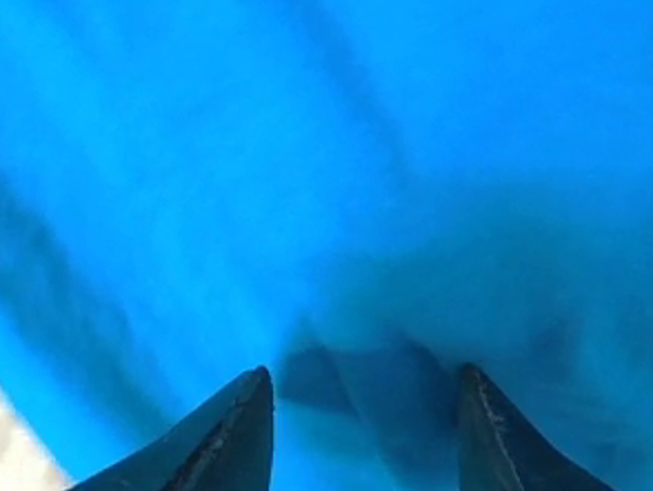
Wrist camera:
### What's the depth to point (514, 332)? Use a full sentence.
The camera sees point (514, 332) at a depth of 5.5 in.

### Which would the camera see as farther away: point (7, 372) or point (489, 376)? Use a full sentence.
As for point (7, 372) and point (489, 376), the farther away is point (7, 372).

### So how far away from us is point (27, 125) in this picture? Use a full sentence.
From the lens, point (27, 125) is about 6.4 in away.

